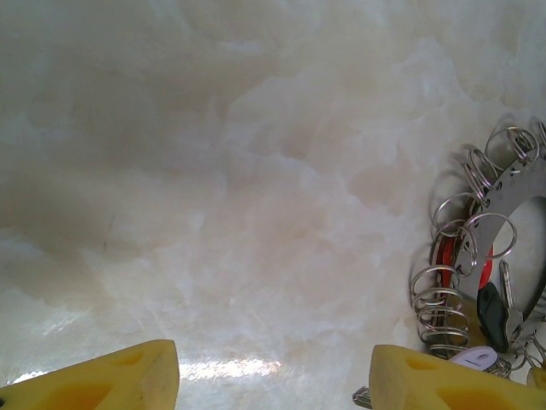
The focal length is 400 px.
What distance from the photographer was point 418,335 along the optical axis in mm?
197

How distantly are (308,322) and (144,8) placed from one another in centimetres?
12.3

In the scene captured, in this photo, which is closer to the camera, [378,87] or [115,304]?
[115,304]

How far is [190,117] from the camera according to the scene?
12.0 centimetres

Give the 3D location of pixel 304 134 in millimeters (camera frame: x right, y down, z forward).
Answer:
(11, -25, 142)

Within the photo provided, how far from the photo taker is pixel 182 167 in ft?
0.399

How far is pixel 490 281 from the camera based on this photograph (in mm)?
218

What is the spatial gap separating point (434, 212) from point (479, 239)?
0.034 m

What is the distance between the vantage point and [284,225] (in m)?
0.144

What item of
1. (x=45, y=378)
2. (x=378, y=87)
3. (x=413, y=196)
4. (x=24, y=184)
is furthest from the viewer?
(x=413, y=196)

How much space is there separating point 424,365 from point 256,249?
74 millimetres

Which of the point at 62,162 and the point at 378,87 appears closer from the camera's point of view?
the point at 62,162

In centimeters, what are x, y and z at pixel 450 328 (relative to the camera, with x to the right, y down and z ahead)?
(9.0, 6.3, 19.8)

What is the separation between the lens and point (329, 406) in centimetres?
17.3

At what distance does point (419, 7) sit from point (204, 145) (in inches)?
4.17

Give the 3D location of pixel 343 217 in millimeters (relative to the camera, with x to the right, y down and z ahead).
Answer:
(28, 5, 158)

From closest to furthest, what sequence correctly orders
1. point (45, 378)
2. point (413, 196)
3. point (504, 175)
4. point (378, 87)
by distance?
point (45, 378) < point (378, 87) < point (413, 196) < point (504, 175)

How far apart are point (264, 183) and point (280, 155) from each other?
0.011m

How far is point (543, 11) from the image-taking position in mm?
201

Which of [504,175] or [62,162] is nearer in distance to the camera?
[62,162]

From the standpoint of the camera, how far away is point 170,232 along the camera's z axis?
4.85 inches

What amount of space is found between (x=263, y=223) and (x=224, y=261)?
1.9 centimetres

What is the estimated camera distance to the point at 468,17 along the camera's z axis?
174mm
